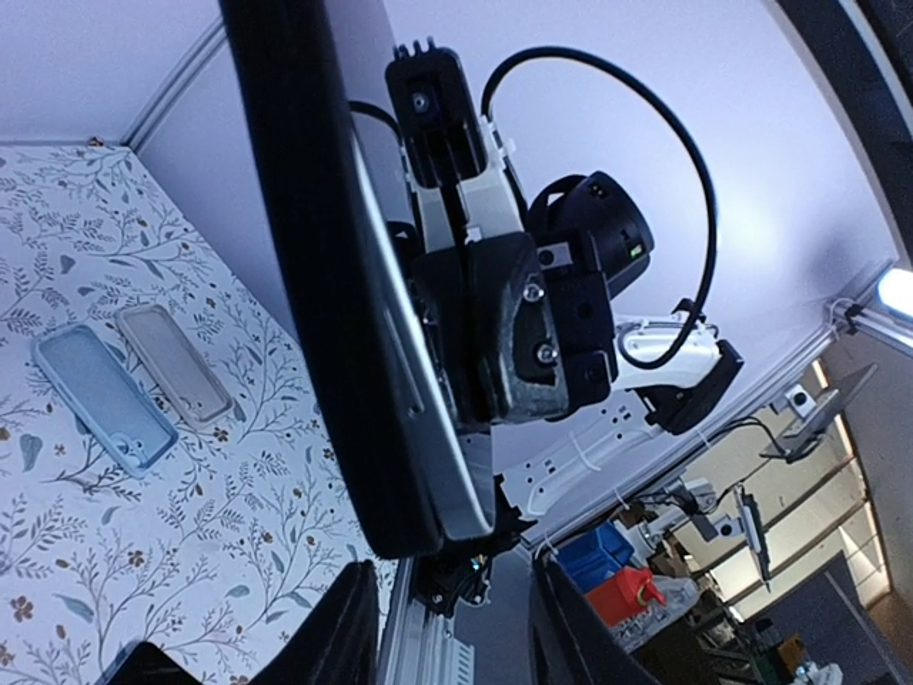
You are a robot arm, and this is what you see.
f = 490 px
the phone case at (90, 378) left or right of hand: left
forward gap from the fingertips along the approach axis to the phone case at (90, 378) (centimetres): 23.4
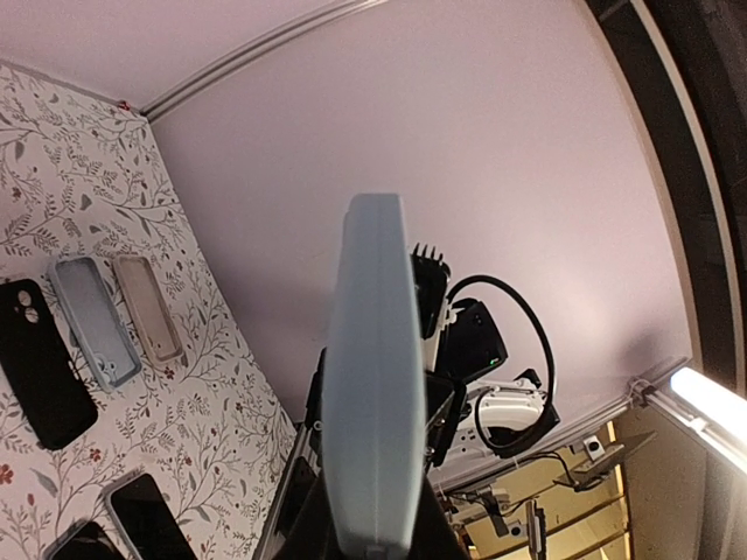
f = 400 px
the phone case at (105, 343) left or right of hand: left
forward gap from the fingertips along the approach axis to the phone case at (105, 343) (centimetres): 23.5
